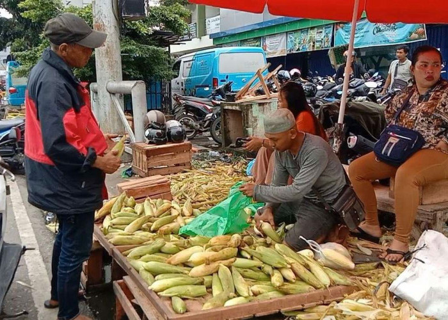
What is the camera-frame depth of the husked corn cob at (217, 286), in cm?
292.2
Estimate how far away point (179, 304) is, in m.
2.641
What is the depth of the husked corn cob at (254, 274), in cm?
310.9
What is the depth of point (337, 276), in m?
3.053
